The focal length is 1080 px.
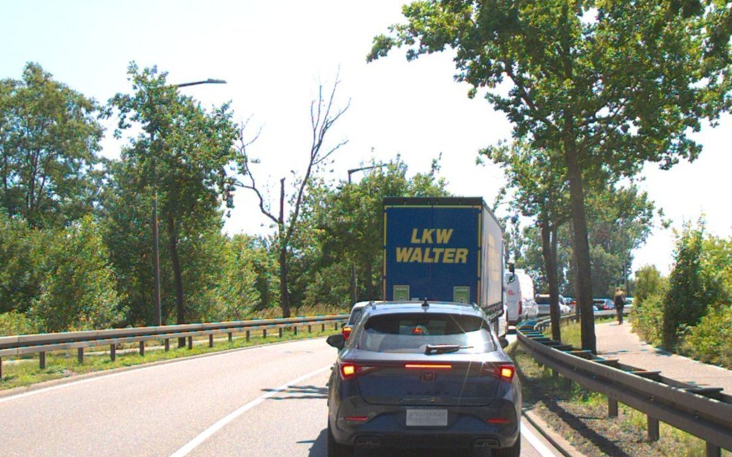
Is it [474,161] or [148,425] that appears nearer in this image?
[148,425]

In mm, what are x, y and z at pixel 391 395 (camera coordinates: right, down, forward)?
(210, 1294, 8723)

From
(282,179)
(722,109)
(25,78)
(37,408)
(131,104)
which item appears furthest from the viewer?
(25,78)

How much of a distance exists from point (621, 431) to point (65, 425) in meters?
6.26

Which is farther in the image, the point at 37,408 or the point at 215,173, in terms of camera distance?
the point at 215,173

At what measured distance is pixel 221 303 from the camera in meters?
47.7

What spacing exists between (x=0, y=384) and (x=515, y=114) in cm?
995

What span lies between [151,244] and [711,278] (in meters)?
24.0

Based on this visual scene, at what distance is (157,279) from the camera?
38.2 meters

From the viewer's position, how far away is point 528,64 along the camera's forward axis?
66.7 ft

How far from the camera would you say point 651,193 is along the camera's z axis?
95.3 ft

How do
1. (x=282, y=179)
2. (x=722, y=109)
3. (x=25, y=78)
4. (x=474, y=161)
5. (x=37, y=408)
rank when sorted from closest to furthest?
(x=37, y=408)
(x=722, y=109)
(x=474, y=161)
(x=282, y=179)
(x=25, y=78)

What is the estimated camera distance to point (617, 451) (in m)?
9.70

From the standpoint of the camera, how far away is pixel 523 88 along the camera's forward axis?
20.0 m

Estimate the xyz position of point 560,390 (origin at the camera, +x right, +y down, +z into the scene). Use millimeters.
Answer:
(2883, 2281, 15945)

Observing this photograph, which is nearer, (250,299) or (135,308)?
(135,308)

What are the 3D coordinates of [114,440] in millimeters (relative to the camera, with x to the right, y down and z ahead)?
(-2602, 2092, 11077)

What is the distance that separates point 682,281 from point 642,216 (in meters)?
3.52

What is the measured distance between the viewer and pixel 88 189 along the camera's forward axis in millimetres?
57739

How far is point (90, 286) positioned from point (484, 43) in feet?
86.0

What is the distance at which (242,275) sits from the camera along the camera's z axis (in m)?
53.1

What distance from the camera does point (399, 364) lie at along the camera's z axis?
8843mm

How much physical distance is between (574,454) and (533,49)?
9480mm
